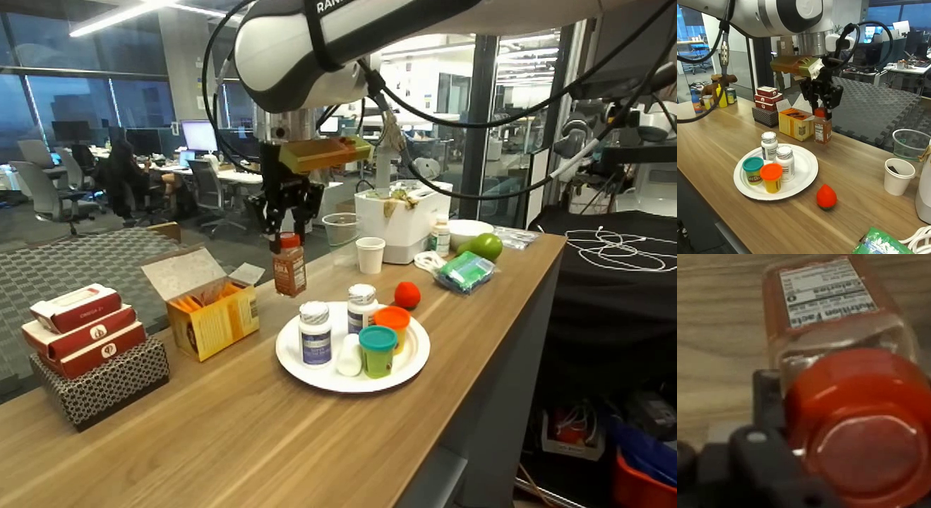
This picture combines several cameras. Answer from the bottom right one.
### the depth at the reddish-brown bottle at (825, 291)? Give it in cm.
19 centimeters

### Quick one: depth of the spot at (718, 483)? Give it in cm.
12 centimeters

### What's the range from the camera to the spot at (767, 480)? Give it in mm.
106 millimeters

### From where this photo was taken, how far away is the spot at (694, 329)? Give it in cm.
29 centimeters

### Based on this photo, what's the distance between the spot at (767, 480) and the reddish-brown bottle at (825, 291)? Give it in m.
0.10 meters

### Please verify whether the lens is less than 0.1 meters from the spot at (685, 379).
nope

